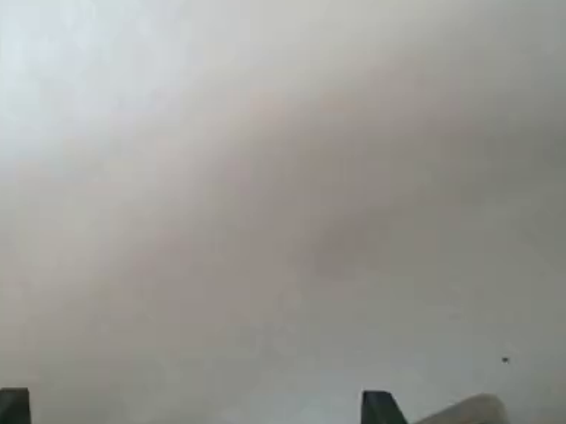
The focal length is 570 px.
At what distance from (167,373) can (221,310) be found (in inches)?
1.78

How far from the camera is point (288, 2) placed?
236mm

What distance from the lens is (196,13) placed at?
0.777ft

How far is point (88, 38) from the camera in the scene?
0.24 m

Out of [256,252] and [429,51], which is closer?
[429,51]

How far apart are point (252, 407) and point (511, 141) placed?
0.575 feet

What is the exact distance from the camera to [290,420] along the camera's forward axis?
0.949 feet

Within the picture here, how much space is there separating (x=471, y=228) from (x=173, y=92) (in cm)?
14.6

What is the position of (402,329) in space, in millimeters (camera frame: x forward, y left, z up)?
(276, -56, -56)

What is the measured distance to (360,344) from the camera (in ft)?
0.91

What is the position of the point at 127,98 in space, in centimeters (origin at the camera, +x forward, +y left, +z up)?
(24.5, 6.9, 5.0)

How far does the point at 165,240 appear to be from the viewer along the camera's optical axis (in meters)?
0.26

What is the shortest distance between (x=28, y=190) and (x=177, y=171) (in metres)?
0.07

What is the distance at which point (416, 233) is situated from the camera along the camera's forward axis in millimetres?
263

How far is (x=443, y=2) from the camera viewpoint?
23.7 cm

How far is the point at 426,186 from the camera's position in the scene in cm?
25.8

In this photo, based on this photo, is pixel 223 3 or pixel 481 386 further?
pixel 481 386

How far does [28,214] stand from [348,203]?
0.15 metres

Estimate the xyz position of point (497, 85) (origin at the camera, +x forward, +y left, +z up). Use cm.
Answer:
(24.6, -8.9, 5.3)

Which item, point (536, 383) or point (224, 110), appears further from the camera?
point (536, 383)

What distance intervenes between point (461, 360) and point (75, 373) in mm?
192
